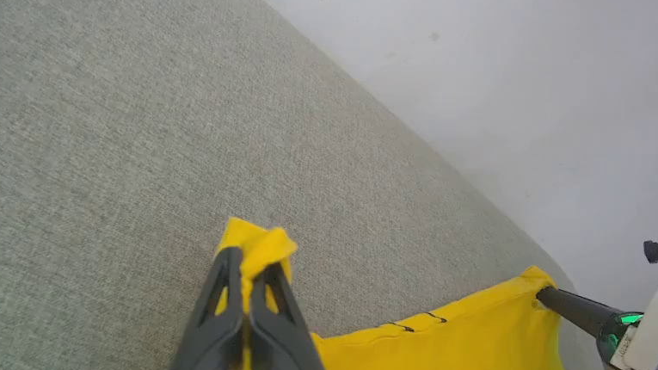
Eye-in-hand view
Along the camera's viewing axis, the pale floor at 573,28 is 504 mm out.
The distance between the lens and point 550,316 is 413 mm.
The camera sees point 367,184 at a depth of 312 mm.
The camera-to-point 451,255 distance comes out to 355 mm.
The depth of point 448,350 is 281 mm.
